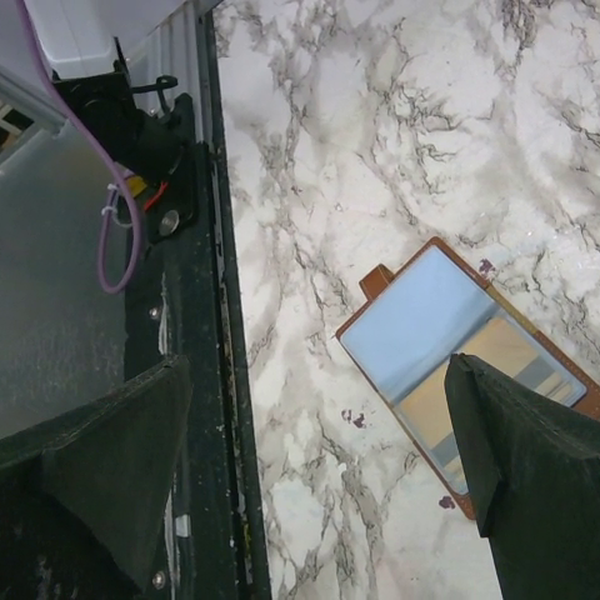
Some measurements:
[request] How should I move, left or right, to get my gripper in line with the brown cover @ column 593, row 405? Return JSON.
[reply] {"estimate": "right"}
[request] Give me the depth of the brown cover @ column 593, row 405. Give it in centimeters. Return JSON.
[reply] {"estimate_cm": 26.2}
